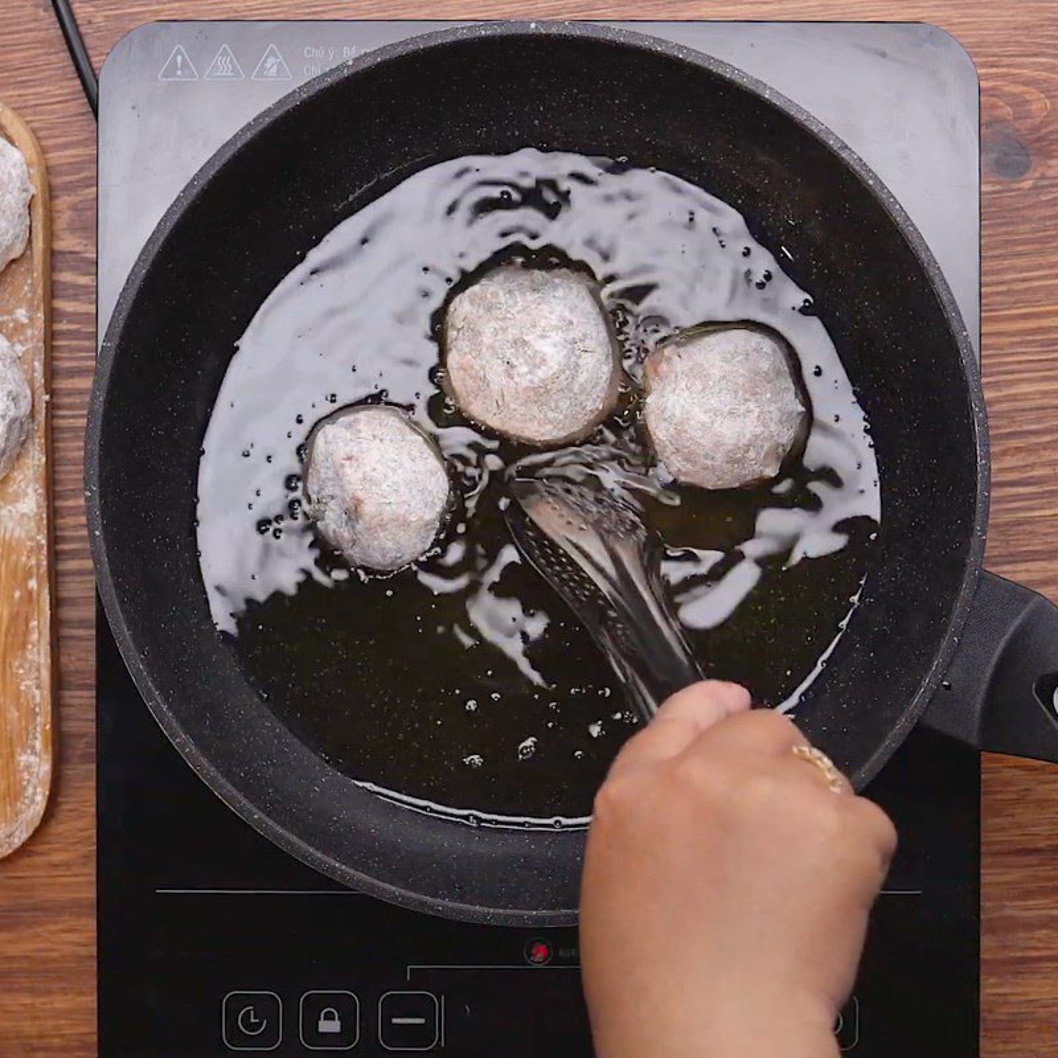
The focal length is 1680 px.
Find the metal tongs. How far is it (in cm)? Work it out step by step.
Position in the image: (605, 581)
Edge pixels: (536, 478), (679, 689)
Size in pixels = √((679 − 536)² + (689 − 478)²) = 255 px
True size ≈ 8.4 cm
Depth = focal length × true size ÷ size in pixels = 1680 × 8.4 ÷ 255 = 55.3 cm
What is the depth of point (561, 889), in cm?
55.6
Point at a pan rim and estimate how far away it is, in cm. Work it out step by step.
Position in the image: (277, 114)
Edge pixels: (118, 643), (898, 206)
Size in pixels = √((898 − 118)² + (643 − 206)²) = 894 px
True size ≈ 26.7 cm
Depth = focal length × true size ÷ size in pixels = 1680 × 26.7 ÷ 894 = 50.2 cm
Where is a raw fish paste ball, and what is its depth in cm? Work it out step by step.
Position in the image: (532, 355)
Edge pixels: (471, 286), (595, 426)
Size in pixels = √((595 − 471)² + (426 − 286)²) = 187 px
True size ≈ 6.2 cm
Depth = focal length × true size ÷ size in pixels = 1680 × 6.2 ÷ 187 = 55.7 cm
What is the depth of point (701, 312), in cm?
57.0
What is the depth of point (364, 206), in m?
0.580
